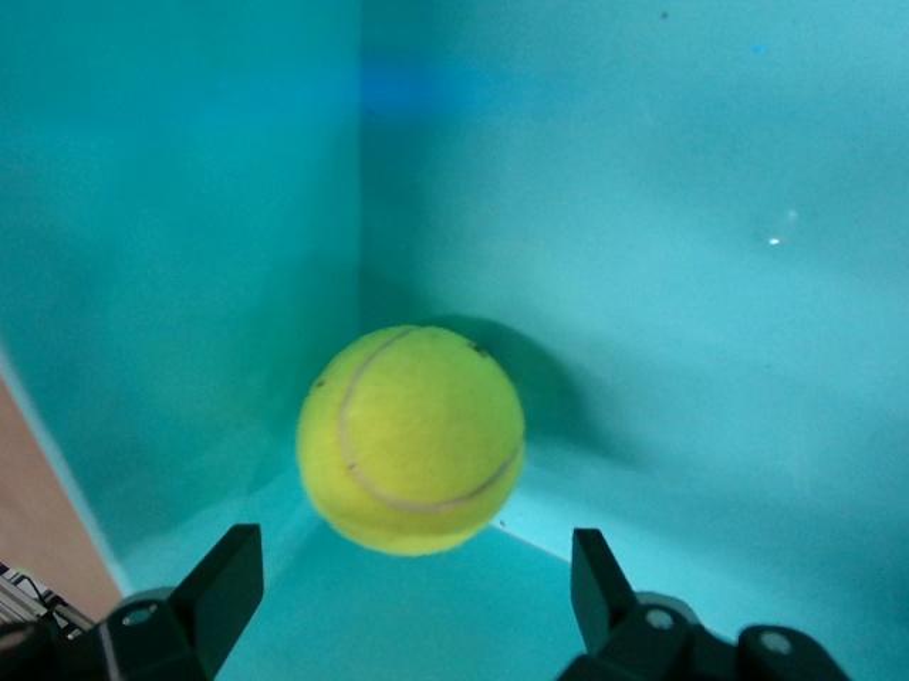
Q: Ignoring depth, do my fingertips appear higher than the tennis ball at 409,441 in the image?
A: no
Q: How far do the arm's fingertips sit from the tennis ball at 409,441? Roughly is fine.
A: 4 centimetres
